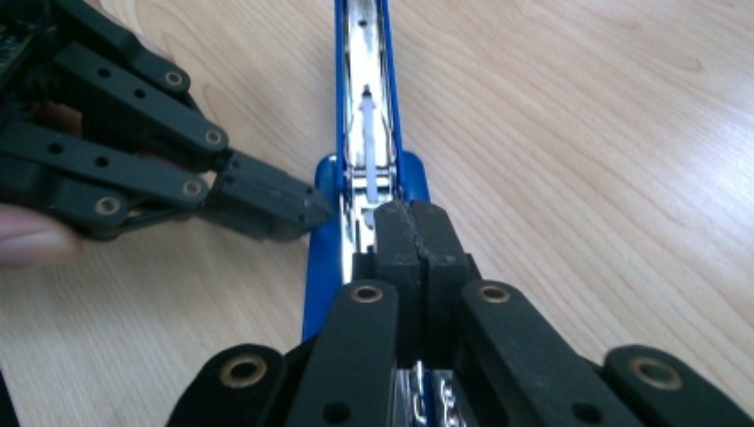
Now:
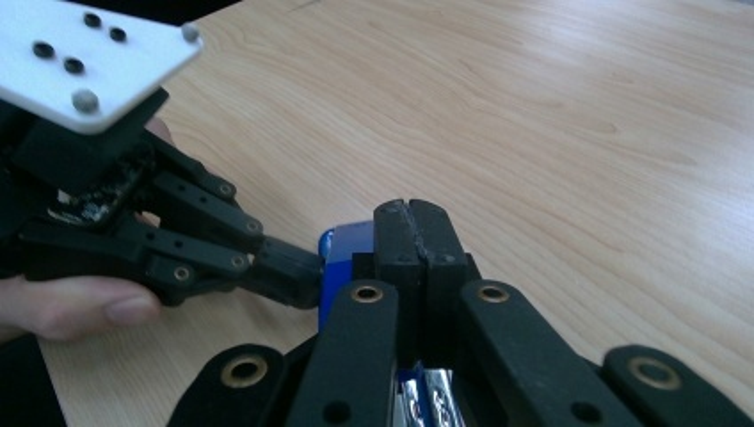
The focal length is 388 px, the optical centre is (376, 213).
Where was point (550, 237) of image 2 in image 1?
[601, 197]
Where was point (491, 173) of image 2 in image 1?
[539, 105]
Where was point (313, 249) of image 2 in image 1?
[308, 176]
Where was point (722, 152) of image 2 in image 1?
out of view
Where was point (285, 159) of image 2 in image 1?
[282, 53]
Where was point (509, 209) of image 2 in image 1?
[555, 154]
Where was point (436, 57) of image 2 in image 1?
out of view
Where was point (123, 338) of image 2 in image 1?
[68, 262]
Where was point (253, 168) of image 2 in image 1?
[240, 60]
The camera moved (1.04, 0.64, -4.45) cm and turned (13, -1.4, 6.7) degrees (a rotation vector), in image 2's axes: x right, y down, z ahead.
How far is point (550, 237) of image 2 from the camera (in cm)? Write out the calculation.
Match in image 1: (601, 197)
Lens distortion: small
Corrected for the turn = (601, 197) rotated by (-13, 1.4, -6.7) degrees = (618, 258)
Shift in x = 618 - 550 = 68 px
Pixels from centre = 618 - 376 = 242 px
Depth = (focal length × move right - pixels from centre × move ahead) / shift = (388 × 1.04 - 242 × (-4.45)) / 68 = (403.52 - (-1076.9)) / 68 = 1480.42 / 68 = 21.8 cm
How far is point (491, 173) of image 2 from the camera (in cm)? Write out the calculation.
Match in image 1: (539, 105)
Lens distortion: small
Corrected for the turn = (539, 105) rotated by (-13, 1.4, -6.7) degrees = (535, 177)
Shift in x = 535 - 491 = 44 px
Pixels from centre = 535 - 376 = 159 px
Depth = (focal length × move right - pixels from centre × move ahead) / shift = (388 × 1.04 - 159 × (-4.45)) / 44 = (403.52 - (-707.55)) / 44 = 1111.07 / 44 = 25.3 cm
